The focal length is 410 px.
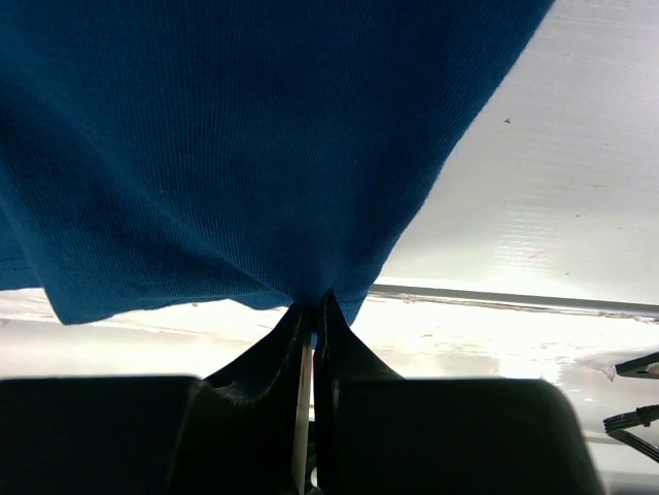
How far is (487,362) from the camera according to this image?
268mm

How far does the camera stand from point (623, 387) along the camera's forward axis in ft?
1.025

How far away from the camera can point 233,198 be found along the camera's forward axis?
0.335 ft

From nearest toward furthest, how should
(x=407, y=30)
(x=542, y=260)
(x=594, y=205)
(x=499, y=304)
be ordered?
(x=407, y=30), (x=594, y=205), (x=542, y=260), (x=499, y=304)

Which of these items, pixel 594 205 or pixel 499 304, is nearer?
pixel 594 205

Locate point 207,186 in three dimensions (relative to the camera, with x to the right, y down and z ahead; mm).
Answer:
(-30, -16, 99)

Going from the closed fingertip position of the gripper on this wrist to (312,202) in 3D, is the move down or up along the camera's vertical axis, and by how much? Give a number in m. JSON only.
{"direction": "up", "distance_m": 0.032}

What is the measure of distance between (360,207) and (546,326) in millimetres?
143

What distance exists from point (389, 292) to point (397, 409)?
149 millimetres

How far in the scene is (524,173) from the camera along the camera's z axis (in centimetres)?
10.3

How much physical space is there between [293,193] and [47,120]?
56 mm

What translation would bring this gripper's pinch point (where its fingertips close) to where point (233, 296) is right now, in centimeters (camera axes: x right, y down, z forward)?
(-3.1, -0.2, 0.2)

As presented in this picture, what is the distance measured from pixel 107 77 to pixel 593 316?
0.207 metres

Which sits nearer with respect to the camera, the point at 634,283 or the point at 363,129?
the point at 363,129

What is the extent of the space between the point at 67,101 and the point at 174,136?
2.1cm

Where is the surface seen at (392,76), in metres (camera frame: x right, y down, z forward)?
(0.012, -0.033, 0.078)

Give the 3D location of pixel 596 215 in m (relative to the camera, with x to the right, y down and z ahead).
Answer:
(0.077, -0.010, 0.116)

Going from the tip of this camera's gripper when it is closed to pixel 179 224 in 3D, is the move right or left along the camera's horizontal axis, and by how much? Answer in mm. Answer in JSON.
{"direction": "left", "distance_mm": 36}

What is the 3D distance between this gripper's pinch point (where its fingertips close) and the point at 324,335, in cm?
4.7

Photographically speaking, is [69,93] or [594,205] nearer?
[69,93]

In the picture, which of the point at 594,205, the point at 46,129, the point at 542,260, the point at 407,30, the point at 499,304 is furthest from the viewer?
the point at 499,304

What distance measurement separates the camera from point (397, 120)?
0.086 meters

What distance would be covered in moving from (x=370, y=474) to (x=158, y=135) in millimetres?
83

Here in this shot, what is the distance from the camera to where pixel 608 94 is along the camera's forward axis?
8.0cm

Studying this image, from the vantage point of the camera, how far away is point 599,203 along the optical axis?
0.367 ft

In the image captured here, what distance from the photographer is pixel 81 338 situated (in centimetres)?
29.9

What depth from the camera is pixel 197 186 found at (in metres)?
0.099
